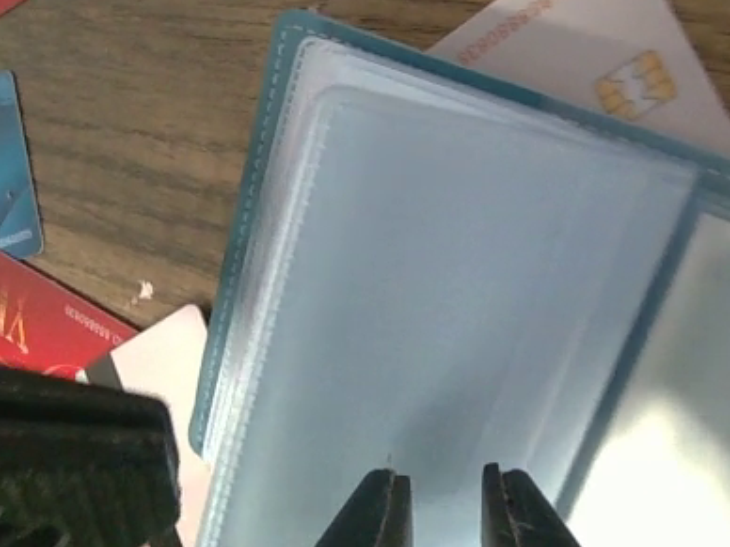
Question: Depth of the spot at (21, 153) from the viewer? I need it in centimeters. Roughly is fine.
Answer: Looking through the camera, the spot at (21, 153) is about 22 centimeters away.

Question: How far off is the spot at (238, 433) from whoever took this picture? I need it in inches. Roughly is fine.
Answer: The spot at (238, 433) sits 6 inches from the camera.

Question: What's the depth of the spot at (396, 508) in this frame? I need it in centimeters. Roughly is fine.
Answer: The camera is separated from the spot at (396, 508) by 8 centimeters.

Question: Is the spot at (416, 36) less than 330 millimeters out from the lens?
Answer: Yes

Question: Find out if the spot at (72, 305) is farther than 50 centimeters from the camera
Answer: No

